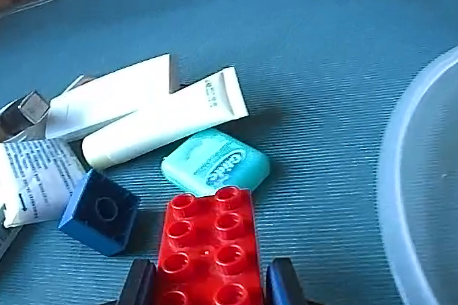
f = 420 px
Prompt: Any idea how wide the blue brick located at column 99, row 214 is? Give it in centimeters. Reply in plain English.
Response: The breadth of the blue brick located at column 99, row 214 is about 3.5 centimeters.

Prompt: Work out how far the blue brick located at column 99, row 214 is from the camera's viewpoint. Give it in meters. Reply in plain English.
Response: The blue brick located at column 99, row 214 has a depth from the camera of 0.201 meters.

